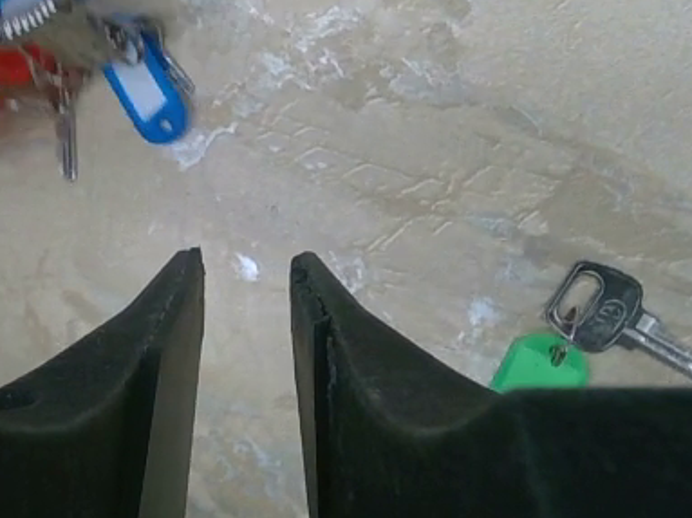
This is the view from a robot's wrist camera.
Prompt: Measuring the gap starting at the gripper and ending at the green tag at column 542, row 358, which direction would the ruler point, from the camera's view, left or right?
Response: right

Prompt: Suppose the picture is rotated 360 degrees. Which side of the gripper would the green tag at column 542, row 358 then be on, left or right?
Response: right

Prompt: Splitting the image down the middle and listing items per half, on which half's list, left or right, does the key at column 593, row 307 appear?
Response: right

